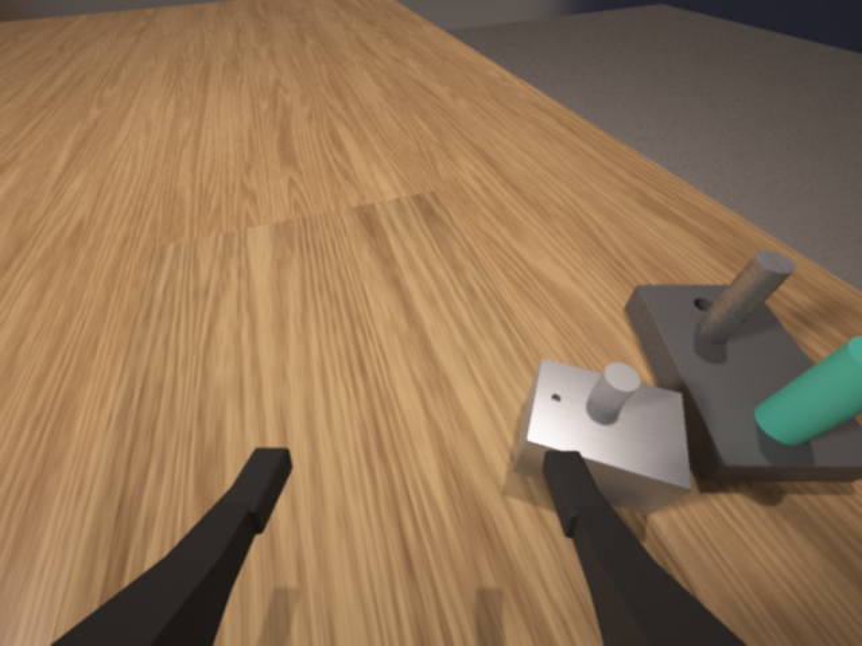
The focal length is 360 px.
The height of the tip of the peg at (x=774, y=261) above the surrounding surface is 6 cm.
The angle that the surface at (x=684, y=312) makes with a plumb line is 90°.
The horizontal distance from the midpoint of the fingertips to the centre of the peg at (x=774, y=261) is 20 cm.
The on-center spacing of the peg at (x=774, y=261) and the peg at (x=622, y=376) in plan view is 10 cm.
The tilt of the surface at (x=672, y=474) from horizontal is 0°.
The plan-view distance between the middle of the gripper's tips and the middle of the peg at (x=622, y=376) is 10 cm.
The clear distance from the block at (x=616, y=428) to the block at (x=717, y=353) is 2 cm.
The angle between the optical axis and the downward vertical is 40°.
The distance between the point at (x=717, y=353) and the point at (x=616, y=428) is 10 cm.
